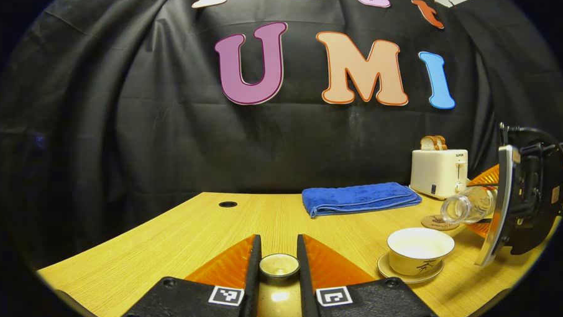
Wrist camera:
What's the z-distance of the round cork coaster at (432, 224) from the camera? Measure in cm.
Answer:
30.4 centimetres
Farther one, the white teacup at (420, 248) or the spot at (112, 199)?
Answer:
the spot at (112, 199)
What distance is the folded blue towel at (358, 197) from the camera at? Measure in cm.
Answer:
53.3 centimetres
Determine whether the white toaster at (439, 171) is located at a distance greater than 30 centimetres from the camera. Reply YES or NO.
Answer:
YES
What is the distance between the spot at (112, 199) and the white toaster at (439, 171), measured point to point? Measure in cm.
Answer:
100.7 centimetres
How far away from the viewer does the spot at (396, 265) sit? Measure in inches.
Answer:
6.7 inches
